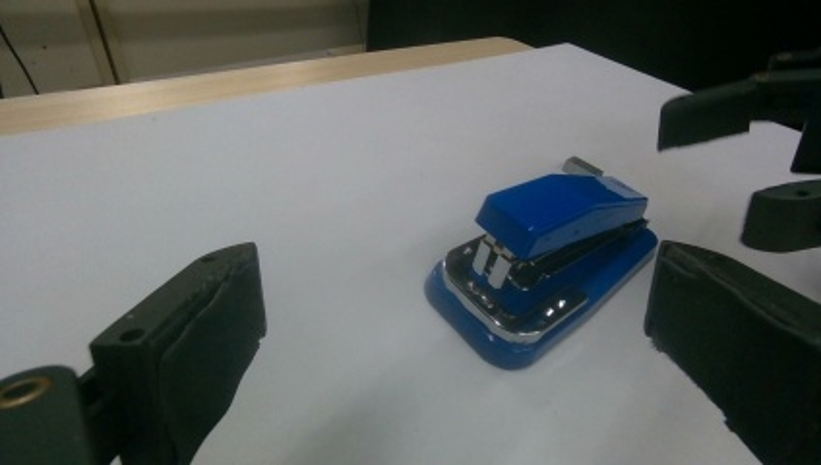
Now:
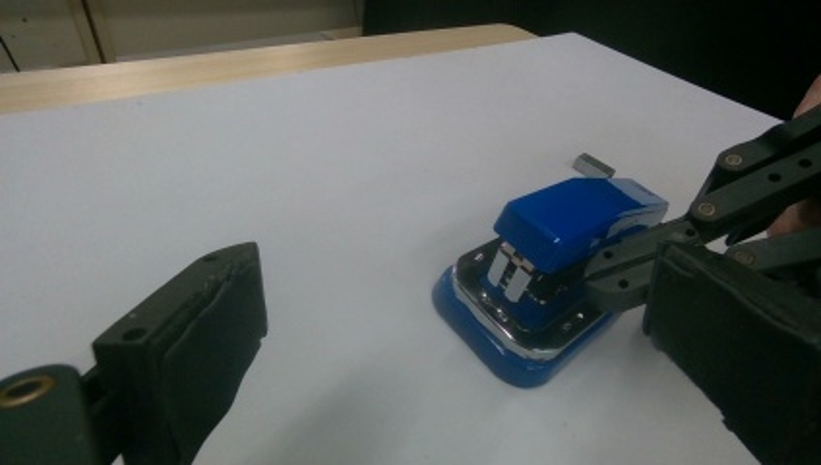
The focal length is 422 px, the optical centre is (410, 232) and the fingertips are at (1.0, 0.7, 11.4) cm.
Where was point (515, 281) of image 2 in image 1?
[497, 268]
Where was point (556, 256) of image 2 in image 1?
[531, 243]
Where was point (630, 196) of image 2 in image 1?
[608, 191]
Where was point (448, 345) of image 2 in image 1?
[438, 333]
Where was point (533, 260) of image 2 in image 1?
[511, 248]
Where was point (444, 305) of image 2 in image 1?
[435, 296]
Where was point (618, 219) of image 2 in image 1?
[592, 211]
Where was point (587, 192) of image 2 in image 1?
[565, 187]
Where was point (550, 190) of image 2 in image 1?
[529, 185]
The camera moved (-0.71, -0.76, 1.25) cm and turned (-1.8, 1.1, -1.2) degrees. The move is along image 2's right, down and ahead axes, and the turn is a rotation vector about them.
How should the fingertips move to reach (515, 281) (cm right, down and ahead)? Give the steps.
Same point in image 1: (497, 268)
Lens distortion: small
With the camera's turn undone = (497, 268) rotated by (1.8, -1.1, 1.2) degrees = (488, 256)
Shift in x = 488 - 515 = -27 px
Pixels from centre = 488 - 410 = 78 px
Depth = (focal length * move right - pixels from centre * move ahead) / shift = (422 * (-0.71) - 78 * 1.25) / (-27) = (-299.62 - 97.5) / (-27) = -397.12 / (-27) = 14.7 cm
Right of the camera = (x - centre x) * depth / focal length = (515 - 410) * 14.7 / 422 = 3.7 cm
Down from the camera = (y - centre y) * depth / focal length = (281 - 232) * 14.7 / 422 = 1.7 cm
From the fingertips = (right, down, depth) - fingertips = (3.7, 1.7, 14.7) - (1.0, 0.7, 11.4) = (2.7, 1.0, 3.3) cm
Would closing now pinch that exact spot? no
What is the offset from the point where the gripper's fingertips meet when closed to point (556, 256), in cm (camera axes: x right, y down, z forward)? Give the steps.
Same point in image 1: (531, 243)
Lens distortion: small
With the camera's turn undone = (531, 243) rotated by (1.8, -1.1, 1.2) degrees = (522, 232)
Shift in x = 522 - 556 = -34 px
Pixels from centre = 522 - 410 = 112 px
Depth = (focal length * move right - pixels from centre * move ahead) / shift = (422 * (-0.71) - 112 * 1.25) / (-34) = (-299.62 - 140) / (-34) = -439.62 / (-34) = 12.9 cm
Right of the camera = (x - centre x) * depth / focal length = (556 - 410) * 12.9 / 422 = 4.5 cm
Down from the camera = (y - centre y) * depth / focal length = (256 - 232) * 12.9 / 422 = 0.7 cm
From the fingertips = (right, down, depth) - fingertips = (4.5, 0.7, 12.9) - (1.0, 0.7, 11.4) = (3.5, 0.0, 1.5) cm
Would closing now pinch that exact spot? maybe
